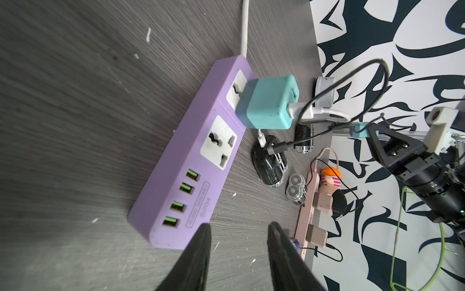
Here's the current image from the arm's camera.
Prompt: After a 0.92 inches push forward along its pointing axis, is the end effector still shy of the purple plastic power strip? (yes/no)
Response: Yes

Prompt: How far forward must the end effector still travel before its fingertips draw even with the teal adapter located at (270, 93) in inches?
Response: ~2.9 inches

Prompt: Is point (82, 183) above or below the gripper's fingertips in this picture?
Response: Above

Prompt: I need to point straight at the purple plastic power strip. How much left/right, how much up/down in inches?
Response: 1.5 inches left; 1.0 inches up

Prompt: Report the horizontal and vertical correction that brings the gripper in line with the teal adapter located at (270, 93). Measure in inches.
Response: 1.1 inches right; 2.3 inches up

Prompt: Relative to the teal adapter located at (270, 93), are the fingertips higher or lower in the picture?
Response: Lower

